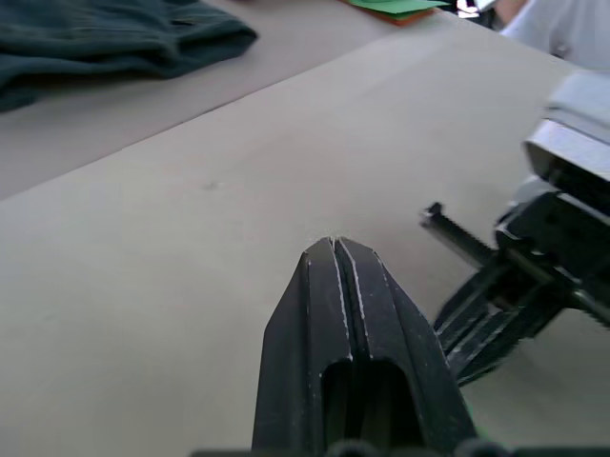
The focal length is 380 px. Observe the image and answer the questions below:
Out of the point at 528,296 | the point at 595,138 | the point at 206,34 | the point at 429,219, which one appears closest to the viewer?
the point at 595,138

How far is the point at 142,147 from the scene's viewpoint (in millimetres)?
264

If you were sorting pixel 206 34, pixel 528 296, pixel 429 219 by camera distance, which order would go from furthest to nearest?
1. pixel 206 34
2. pixel 429 219
3. pixel 528 296

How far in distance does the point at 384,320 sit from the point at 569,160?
0.331 ft

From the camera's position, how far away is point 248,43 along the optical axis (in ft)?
1.190

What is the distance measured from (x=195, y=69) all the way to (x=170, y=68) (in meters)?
0.036

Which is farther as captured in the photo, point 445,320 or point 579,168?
point 445,320

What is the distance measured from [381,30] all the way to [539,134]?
0.444 metres

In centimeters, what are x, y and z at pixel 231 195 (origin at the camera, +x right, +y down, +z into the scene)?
(-4.8, -2.1, 24.3)

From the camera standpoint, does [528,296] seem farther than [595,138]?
Yes

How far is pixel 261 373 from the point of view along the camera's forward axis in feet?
0.206

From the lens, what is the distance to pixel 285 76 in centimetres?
36.6

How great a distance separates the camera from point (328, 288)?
0.070 meters

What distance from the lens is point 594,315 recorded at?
0.139 m

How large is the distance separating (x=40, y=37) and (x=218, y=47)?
14.0cm

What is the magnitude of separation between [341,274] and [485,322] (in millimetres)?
113

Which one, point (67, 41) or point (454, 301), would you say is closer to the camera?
point (454, 301)

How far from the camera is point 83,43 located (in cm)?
26.6

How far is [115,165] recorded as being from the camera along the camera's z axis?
9.74 inches

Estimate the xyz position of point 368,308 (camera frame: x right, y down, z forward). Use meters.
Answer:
(0.011, 0.014, 0.066)

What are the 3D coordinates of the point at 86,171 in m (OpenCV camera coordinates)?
(-0.141, -0.036, 0.239)

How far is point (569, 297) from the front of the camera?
0.144 meters

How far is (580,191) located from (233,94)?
271mm
